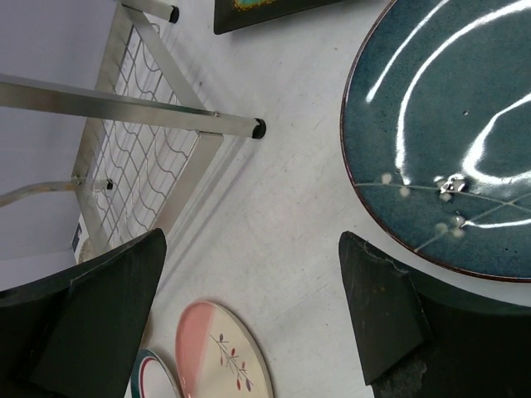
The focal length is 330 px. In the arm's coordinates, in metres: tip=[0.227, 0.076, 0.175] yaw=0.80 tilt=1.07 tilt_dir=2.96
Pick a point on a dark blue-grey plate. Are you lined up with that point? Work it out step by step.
Dark blue-grey plate: pixel (436, 112)
Where the gripper would land if it went straight down: (388, 217)
Offset right in the image ~ 0.025 m
Offset up in the image ~ 0.077 m
Image right, in the arm's axes = (cos(yaw), sin(yaw)) = (cos(0.80), sin(0.80)) = (0.697, 0.717)
Image up, in the arm's axes = (-sin(yaw), cos(yaw)) = (-0.717, 0.697)
Move = offset right * image right + offset up * image up = 0.025 * (0.697, 0.717) + 0.077 * (-0.717, 0.697) = (-0.038, 0.072) m
New position = tip + move = (0.227, 0.076) + (-0.038, 0.072) = (0.189, 0.148) m
Length of the move = sqrt((-0.038)**2 + 0.072**2) = 0.081 m
Lined up (within 0.02 m)? 0.081 >= 0.02, so no
